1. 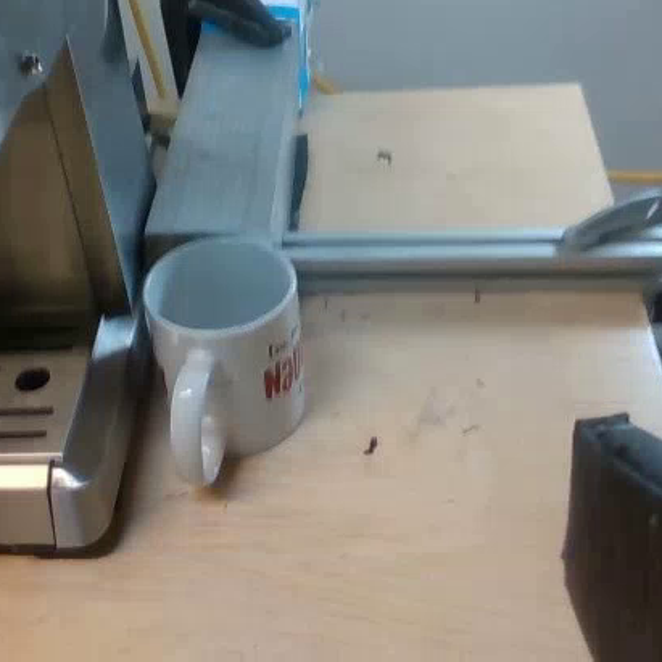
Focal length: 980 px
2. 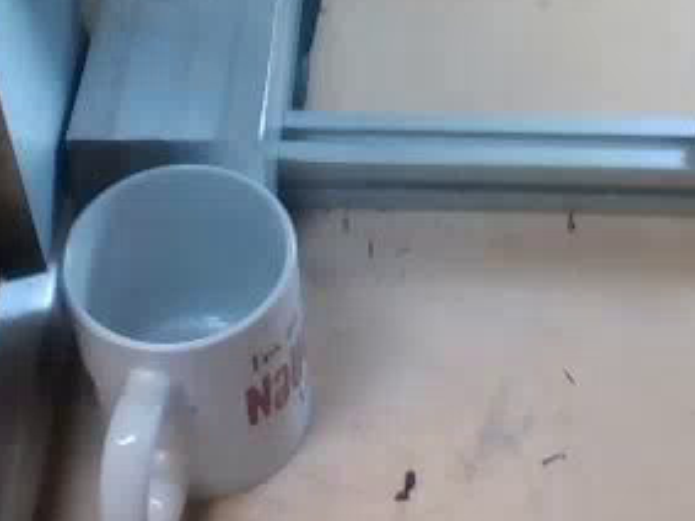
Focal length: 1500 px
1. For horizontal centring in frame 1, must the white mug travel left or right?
Right.
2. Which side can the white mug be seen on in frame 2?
Left.
